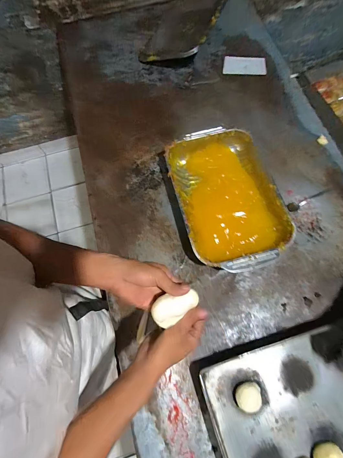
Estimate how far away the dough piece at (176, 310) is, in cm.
41.5
